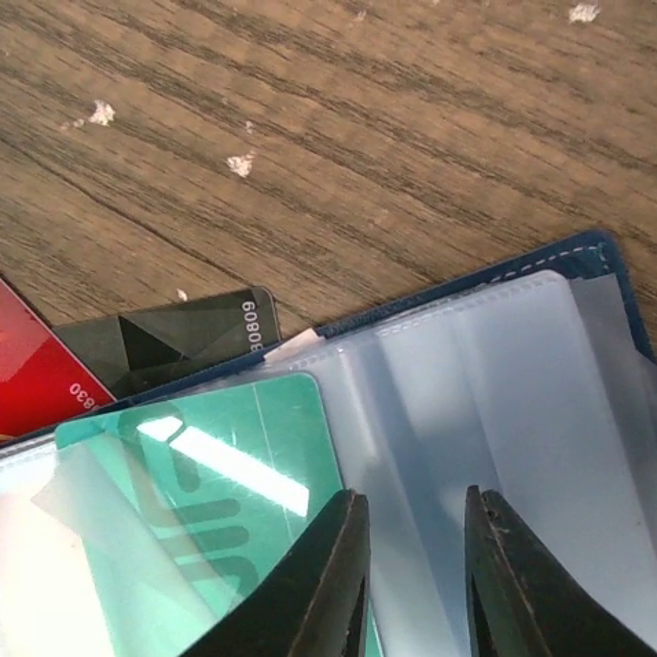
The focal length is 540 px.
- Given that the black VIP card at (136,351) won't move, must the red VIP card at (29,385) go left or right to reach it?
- right
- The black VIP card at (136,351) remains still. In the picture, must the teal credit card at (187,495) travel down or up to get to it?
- up
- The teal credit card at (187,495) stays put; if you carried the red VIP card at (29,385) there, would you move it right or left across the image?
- right
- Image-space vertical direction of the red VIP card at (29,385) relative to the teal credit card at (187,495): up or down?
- up
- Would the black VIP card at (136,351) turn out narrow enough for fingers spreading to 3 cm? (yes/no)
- yes
